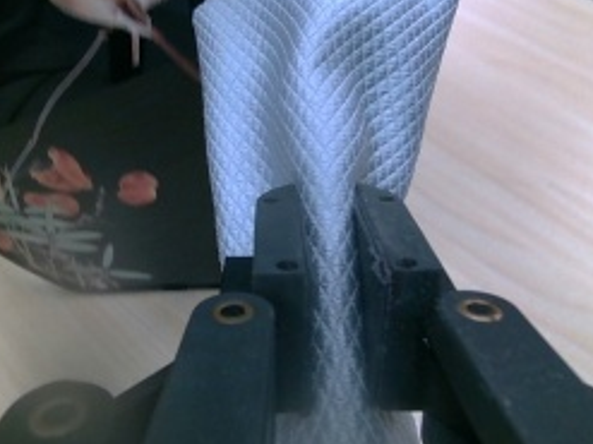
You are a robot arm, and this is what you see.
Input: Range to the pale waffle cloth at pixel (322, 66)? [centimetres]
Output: Approximately 10.4cm.
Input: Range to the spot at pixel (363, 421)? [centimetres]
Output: Approximately 8.6cm.
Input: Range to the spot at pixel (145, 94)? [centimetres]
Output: Approximately 16.8cm.
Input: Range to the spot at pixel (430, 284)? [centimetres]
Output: Approximately 7.6cm.
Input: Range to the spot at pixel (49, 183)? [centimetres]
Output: Approximately 20.0cm.
